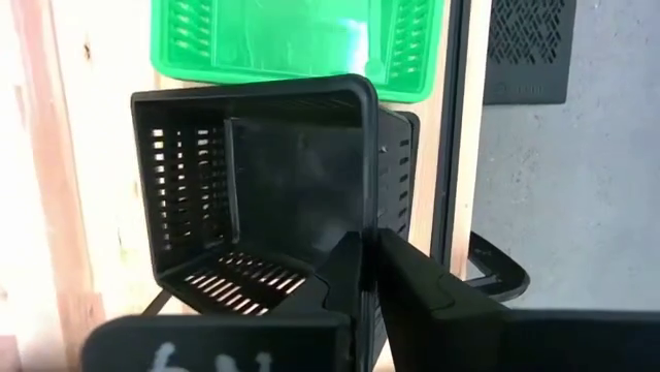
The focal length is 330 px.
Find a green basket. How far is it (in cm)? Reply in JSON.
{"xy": [253, 37], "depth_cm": 27.1}
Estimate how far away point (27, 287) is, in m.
0.322
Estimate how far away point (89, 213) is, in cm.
31.2
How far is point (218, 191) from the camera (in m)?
0.215
